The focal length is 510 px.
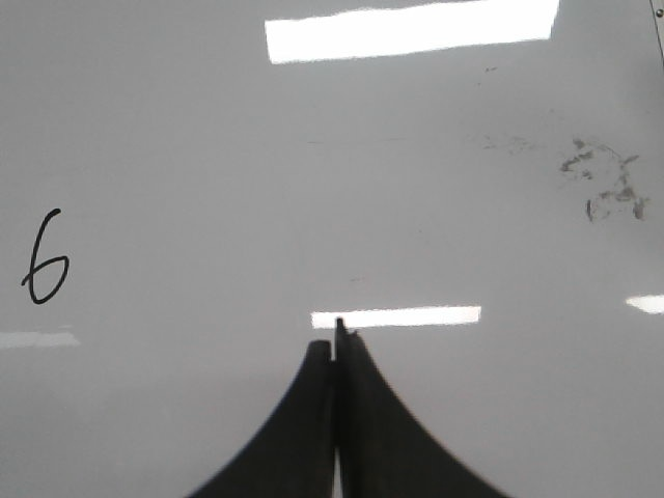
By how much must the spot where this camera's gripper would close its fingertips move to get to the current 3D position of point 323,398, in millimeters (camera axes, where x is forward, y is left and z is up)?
(-31, 4, 5)

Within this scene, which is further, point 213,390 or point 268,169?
point 268,169

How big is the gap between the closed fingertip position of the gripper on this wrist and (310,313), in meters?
0.217

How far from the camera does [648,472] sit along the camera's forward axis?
0.306 meters

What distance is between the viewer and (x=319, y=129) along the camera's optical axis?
358 millimetres

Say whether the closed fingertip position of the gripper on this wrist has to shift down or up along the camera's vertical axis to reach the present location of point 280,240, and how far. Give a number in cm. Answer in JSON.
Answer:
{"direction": "up", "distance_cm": 3.0}

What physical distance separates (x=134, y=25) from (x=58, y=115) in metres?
0.086

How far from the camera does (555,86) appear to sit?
1.171ft

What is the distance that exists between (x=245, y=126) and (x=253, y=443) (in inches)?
12.20

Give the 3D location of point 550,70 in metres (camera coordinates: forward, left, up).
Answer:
(0.359, -0.154, 0.117)

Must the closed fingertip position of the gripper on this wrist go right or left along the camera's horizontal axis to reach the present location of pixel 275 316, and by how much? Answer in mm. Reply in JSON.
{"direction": "left", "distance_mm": 38}

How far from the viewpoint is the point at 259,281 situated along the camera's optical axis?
338 millimetres

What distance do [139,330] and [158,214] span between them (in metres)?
0.079

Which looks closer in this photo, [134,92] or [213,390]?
[213,390]

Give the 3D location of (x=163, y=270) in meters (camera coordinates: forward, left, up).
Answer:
(0.343, 0.111, -0.022)

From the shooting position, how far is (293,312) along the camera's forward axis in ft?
1.092

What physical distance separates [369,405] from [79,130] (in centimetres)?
35.3

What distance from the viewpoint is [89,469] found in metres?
0.320

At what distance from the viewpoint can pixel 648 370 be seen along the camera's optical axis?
318mm

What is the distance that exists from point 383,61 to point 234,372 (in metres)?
0.237

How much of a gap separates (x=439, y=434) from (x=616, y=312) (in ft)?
0.446

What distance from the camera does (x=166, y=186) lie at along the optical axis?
0.355m

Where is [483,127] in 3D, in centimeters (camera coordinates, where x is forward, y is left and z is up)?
(35.4, -10.7, 7.6)

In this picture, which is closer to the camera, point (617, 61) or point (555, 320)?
point (555, 320)

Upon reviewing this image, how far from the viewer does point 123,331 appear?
0.336m
